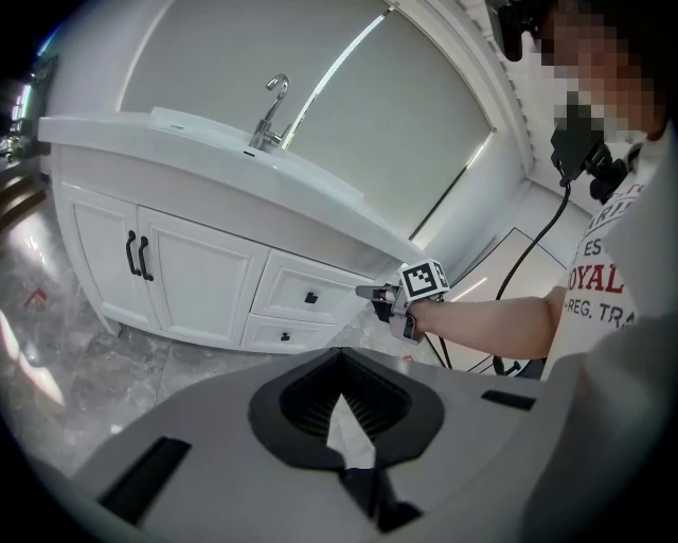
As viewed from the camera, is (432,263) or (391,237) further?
(391,237)

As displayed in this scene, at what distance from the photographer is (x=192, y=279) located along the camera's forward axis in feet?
0.997

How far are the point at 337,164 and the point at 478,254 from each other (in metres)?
2.499

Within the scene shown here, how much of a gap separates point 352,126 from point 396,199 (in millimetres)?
884

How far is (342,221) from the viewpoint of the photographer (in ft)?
0.939

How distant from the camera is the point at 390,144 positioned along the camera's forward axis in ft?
4.141

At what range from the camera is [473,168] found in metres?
1.458

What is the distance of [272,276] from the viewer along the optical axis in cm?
36.8

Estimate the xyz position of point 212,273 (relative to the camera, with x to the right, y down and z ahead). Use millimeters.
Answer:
(-296, 5, 312)

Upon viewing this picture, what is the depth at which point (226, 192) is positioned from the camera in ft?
0.718

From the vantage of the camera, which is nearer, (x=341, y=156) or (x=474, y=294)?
(x=341, y=156)

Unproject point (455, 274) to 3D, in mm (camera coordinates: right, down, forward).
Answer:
(1920, 53, 2354)

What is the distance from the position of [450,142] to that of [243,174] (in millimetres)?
2187

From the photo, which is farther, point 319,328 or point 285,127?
point 285,127

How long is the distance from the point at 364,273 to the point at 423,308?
20.0cm

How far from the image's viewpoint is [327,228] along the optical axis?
0.320m

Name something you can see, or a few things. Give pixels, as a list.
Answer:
- faucet (272,105)

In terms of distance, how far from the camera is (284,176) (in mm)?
211
